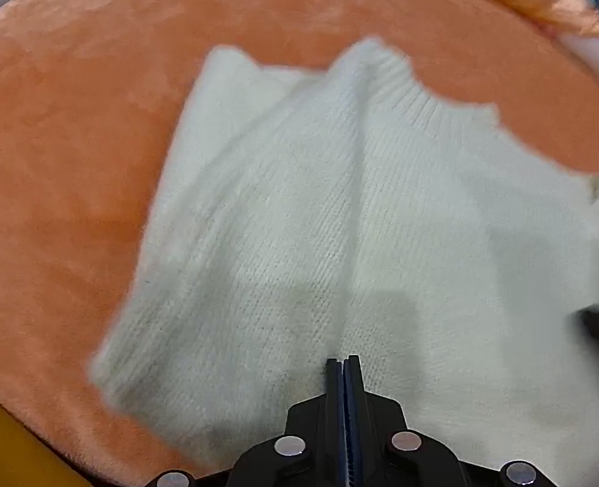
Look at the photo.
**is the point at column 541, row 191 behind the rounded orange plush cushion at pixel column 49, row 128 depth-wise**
yes

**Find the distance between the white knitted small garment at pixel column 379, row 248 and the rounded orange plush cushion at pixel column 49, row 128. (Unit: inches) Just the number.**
7.5

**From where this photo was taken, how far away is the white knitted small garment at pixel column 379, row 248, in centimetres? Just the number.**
15.0

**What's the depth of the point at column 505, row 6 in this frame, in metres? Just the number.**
0.709

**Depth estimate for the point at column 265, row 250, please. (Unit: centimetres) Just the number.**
13.6

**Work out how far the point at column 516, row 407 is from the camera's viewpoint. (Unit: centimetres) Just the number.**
13.3

